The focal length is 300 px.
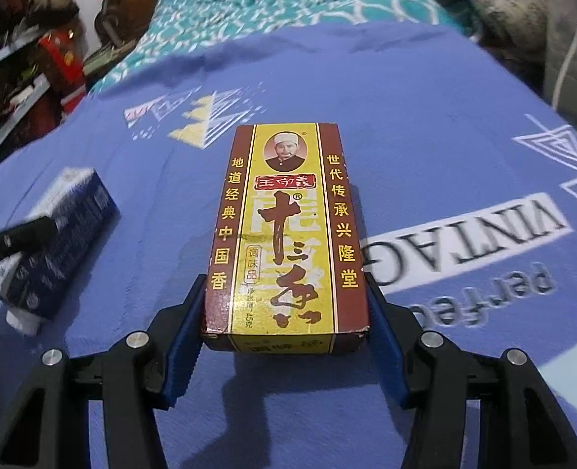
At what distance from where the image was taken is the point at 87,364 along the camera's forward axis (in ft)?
0.22

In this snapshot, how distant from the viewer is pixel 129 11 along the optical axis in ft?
4.78

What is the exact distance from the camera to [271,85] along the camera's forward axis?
331 mm

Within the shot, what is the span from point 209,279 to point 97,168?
289mm

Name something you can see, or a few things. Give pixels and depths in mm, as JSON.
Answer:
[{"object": "spice box", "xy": [289, 233], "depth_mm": 117}]

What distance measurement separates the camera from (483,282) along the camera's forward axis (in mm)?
132

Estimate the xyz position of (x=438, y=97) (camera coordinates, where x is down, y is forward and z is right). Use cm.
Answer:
(-12.9, 24.7, 14.6)

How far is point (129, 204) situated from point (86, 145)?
231 mm

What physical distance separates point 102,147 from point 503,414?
1.467ft

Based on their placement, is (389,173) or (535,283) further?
(389,173)

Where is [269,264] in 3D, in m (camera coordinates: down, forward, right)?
(0.011, 0.109, -0.007)

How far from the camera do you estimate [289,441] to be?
0.11 m

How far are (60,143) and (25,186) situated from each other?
116 mm

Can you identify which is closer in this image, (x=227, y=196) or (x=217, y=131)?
(x=227, y=196)

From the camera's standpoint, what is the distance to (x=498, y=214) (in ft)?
0.50

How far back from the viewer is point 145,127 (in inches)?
13.56

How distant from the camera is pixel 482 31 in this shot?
0.42 m
